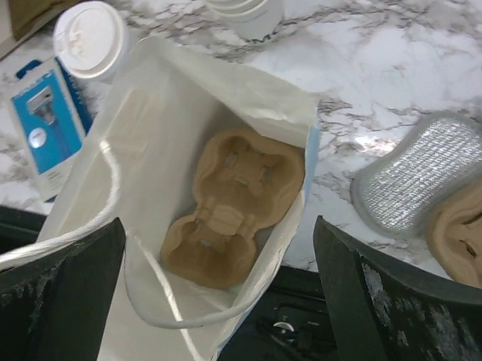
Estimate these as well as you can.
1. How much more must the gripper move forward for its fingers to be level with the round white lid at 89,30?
roughly 11.6 inches
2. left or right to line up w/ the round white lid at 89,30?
left
